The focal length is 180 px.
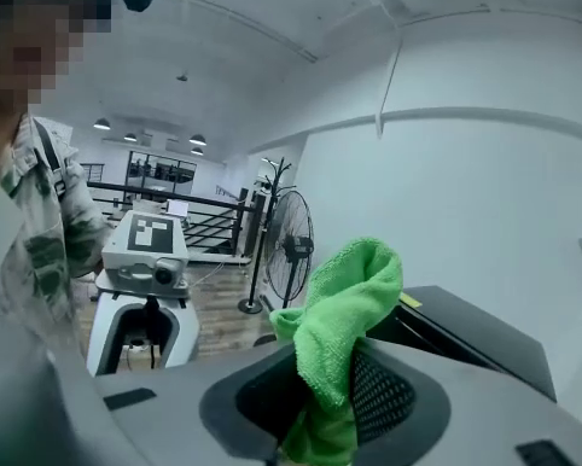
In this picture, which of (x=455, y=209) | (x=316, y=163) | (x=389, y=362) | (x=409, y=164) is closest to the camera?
(x=389, y=362)

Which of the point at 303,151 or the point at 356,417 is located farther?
the point at 303,151

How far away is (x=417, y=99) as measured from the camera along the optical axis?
2.827ft

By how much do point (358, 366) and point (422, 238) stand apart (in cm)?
95.8

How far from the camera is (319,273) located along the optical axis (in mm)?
112

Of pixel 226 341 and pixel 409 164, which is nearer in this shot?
pixel 409 164

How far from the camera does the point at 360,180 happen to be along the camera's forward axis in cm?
123.3

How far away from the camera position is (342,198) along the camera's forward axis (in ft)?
4.458

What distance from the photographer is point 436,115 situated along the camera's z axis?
78.2 centimetres

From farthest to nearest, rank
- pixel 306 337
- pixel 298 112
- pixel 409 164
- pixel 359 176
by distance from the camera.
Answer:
pixel 298 112 → pixel 359 176 → pixel 409 164 → pixel 306 337

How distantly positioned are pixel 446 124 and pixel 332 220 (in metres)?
1.010

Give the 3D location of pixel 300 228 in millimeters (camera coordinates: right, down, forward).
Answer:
(87, -43, 1795)

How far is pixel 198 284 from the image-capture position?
2312 millimetres

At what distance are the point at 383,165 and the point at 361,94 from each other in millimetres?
790

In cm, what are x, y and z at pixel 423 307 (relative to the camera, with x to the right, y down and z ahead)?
(28.1, 15.9, 30.6)

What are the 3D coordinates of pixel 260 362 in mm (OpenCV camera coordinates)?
(-16, 57, 70)

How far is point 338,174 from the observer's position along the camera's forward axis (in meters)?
1.446

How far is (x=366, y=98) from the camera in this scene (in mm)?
1255

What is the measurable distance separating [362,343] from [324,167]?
5.622 feet

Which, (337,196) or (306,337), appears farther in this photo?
(337,196)

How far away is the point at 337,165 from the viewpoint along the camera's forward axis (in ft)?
4.835

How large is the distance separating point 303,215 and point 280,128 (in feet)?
5.489

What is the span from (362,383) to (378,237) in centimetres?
108.2
